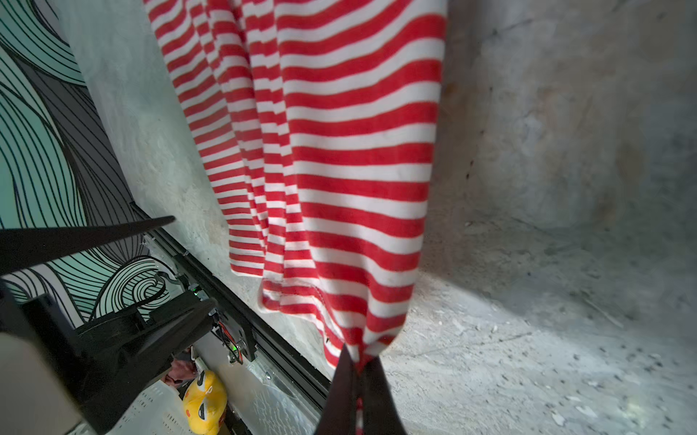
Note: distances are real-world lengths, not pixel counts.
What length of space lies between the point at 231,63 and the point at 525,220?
14.6 centimetres

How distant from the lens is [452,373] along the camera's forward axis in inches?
4.96

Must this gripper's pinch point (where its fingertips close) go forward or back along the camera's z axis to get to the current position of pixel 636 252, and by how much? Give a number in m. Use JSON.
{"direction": "back", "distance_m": 0.027}

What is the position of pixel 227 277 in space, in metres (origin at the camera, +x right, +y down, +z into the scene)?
(-0.155, 0.071, 0.291)

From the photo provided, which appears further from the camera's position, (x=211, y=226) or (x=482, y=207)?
(x=211, y=226)

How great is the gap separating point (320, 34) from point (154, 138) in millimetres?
287

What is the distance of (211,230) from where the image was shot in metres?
0.266

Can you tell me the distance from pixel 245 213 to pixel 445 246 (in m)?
0.137

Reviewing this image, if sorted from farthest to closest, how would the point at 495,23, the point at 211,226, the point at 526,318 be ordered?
the point at 211,226, the point at 526,318, the point at 495,23

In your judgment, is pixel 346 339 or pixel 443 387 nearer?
pixel 346 339

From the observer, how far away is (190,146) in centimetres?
22.1

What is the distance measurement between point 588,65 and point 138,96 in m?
0.354

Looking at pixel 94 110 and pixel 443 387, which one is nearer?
pixel 443 387

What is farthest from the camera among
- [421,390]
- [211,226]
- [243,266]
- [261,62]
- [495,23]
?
[211,226]

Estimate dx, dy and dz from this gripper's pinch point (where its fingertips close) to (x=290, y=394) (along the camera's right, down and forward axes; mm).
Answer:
(-79, 151, 196)

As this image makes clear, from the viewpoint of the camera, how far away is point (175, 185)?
11.19 inches

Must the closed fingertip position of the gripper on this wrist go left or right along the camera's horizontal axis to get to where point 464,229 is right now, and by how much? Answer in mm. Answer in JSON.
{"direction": "right", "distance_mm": 42}

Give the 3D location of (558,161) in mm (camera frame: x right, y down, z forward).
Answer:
(57, -14, 70)

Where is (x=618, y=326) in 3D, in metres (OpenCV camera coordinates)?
(0.081, 0.033, 0.076)

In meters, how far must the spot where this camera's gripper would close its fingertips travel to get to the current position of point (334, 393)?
0.030

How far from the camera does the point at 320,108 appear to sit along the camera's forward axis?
3.64 inches

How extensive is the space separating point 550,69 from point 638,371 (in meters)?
0.091

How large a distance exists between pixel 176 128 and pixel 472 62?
256 millimetres

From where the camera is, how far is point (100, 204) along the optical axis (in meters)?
0.463

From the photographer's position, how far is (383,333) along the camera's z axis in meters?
0.086

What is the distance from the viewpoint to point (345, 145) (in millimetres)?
91

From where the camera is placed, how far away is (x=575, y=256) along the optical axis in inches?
3.00
